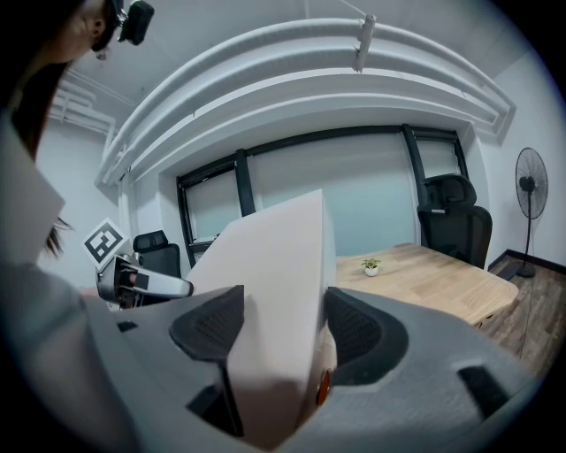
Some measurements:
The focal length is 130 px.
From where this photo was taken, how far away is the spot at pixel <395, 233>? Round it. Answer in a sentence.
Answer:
The range from the camera to the spot at pixel <395, 233> is 1.03m.
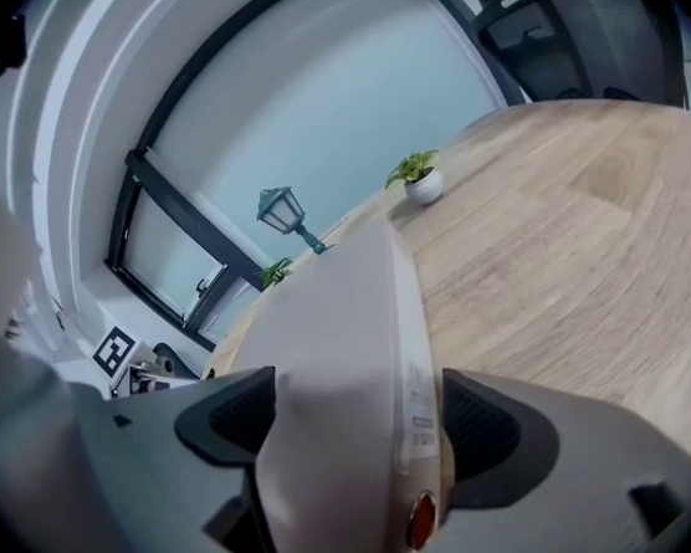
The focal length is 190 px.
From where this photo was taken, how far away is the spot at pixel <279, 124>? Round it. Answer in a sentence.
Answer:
The range from the camera to the spot at pixel <279, 124> is 0.66m.
